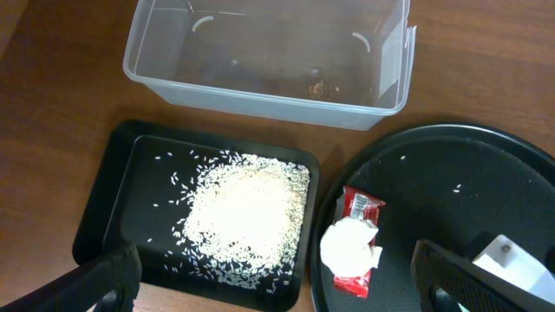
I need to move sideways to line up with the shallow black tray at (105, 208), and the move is 22.4 cm to the left.
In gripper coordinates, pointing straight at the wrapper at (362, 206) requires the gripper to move down.
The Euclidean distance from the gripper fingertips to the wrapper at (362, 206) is 25.4 cm.
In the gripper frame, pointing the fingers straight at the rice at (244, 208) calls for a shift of 4.4 cm to the left and 15.1 cm down.
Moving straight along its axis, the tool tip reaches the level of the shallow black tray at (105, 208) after 22.4 cm.
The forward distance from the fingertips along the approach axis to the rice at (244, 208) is 23.0 cm.
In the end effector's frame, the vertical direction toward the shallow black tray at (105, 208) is down.
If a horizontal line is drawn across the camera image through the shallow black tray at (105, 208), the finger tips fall below it.
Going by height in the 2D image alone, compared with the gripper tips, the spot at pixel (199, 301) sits lower.
